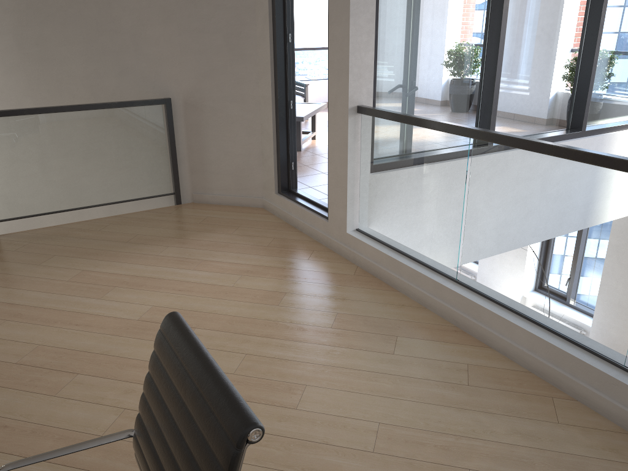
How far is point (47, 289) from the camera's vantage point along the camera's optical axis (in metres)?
3.57

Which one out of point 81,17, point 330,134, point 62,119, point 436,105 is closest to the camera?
point 330,134

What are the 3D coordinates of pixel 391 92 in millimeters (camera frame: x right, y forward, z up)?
(568, 3981, 1048)

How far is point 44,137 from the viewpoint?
448 cm

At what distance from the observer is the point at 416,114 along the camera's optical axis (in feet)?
13.7

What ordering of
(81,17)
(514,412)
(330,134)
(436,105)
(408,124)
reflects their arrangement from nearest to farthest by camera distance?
(514,412), (408,124), (330,134), (436,105), (81,17)

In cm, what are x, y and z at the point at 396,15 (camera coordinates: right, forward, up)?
(58, 380, 154)

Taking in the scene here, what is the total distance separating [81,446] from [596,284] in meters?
2.14

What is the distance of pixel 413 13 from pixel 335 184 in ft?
4.36

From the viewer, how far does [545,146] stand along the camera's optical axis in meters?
2.47

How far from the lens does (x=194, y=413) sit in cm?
104

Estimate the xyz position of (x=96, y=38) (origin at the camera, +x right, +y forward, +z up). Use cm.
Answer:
(-198, 495, 180)

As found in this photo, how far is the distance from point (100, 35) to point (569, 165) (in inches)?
167

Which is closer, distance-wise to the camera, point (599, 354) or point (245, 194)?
point (599, 354)

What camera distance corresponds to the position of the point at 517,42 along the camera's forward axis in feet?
14.7

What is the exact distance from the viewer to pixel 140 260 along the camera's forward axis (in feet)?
13.1

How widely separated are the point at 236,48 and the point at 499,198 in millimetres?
2855

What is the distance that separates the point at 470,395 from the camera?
253 centimetres

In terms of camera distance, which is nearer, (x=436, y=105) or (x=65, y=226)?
(x=436, y=105)

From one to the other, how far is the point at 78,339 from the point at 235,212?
2.23m

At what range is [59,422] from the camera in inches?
93.3

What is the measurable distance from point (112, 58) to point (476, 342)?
4.06 metres

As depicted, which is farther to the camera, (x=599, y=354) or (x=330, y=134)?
(x=330, y=134)
